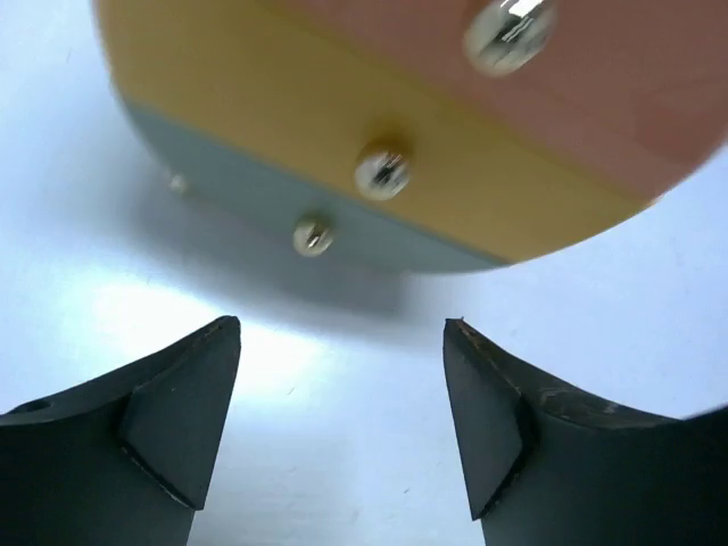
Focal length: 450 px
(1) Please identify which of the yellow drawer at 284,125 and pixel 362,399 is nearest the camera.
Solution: yellow drawer at 284,125
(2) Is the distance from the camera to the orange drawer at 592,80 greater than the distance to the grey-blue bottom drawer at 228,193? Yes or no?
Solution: No
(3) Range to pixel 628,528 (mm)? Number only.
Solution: 54
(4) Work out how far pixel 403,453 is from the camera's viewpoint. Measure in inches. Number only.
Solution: 11.8
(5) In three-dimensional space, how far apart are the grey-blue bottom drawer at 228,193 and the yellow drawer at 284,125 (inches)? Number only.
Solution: 3.1
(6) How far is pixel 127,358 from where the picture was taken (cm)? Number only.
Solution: 24.9
